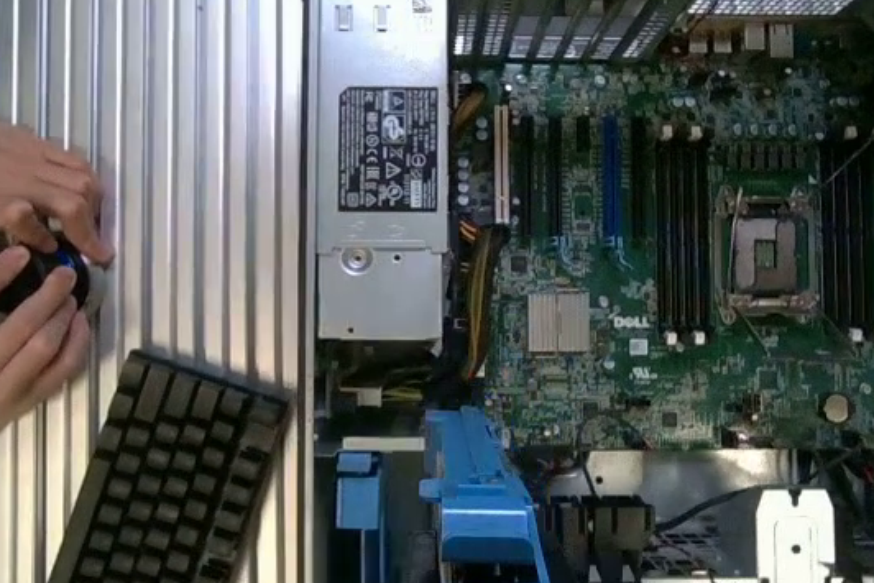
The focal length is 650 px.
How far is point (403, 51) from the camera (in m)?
0.330
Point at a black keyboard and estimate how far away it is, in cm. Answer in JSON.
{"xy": [151, 524], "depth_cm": 44.8}
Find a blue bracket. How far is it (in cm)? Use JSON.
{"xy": [483, 534], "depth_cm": 12.4}
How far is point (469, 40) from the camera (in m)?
0.446
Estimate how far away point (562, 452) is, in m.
0.467
